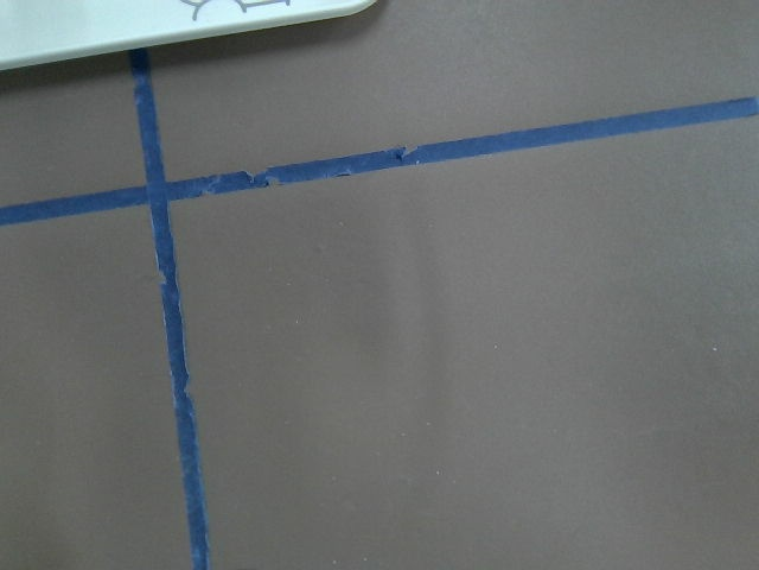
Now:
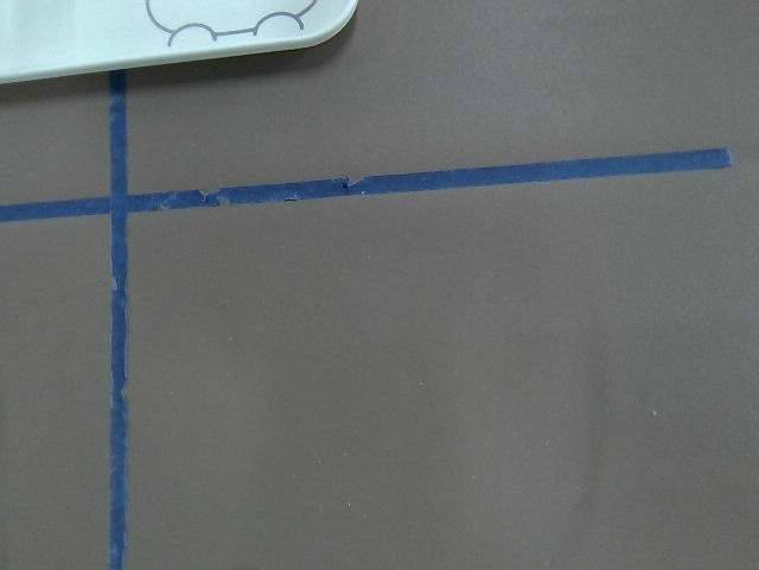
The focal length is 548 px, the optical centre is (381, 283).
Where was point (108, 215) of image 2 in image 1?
[146, 205]
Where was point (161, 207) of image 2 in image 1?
[206, 192]
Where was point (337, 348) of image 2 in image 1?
[408, 320]
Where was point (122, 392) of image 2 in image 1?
[186, 390]
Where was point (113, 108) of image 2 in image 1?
[138, 91]
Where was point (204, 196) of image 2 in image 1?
[252, 177]
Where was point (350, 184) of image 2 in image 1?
[404, 154]
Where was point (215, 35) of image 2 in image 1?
[244, 6]
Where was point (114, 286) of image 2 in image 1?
[163, 280]
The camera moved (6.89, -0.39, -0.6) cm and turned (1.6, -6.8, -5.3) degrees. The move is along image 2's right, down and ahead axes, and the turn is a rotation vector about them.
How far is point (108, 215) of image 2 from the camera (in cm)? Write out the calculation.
Same point in image 1: (146, 205)
Lens distortion: small
Corrected for the turn = (146, 205) rotated by (-1.6, 6.8, 5.3) degrees = (227, 206)
Parallax in x = 227 - 108 = 119 px
Pixels from centre = 227 - 381 = -154 px
Depth = (focal length * move right - pixels from centre * move ahead) / parallax = (548 * 6.89 - (-154) * (-0.6)) / 119 = (3775.72 - 92.4) / 119 = 3683.32 / 119 = 31.0 cm
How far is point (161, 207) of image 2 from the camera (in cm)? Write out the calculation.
Same point in image 1: (206, 192)
Lens distortion: small
Corrected for the turn = (206, 192) rotated by (-1.6, 6.8, 5.3) degrees = (284, 198)
Parallax in x = 284 - 161 = 123 px
Pixels from centre = 284 - 381 = -97 px
Depth = (focal length * move right - pixels from centre * move ahead) / parallax = (548 * 6.89 - (-97) * (-0.6)) / 123 = (3775.72 - 58.2) / 123 = 3717.52 / 123 = 30.2 cm
